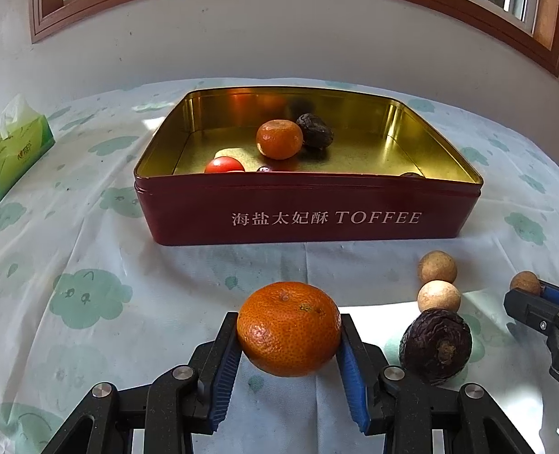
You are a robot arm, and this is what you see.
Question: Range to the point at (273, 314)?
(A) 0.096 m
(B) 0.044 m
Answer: (A)

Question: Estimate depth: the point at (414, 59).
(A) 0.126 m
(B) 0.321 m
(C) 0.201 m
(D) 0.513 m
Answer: (D)

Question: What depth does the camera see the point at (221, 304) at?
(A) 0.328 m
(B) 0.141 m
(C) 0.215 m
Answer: (B)

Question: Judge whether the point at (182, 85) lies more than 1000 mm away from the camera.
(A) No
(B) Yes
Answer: (A)

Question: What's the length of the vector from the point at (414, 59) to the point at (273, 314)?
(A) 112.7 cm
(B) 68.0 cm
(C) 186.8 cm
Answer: (B)

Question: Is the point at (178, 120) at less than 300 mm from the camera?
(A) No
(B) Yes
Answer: (B)

